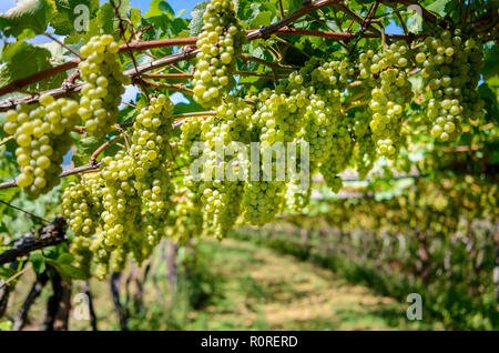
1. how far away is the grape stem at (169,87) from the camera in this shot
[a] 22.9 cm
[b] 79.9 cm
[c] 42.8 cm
b
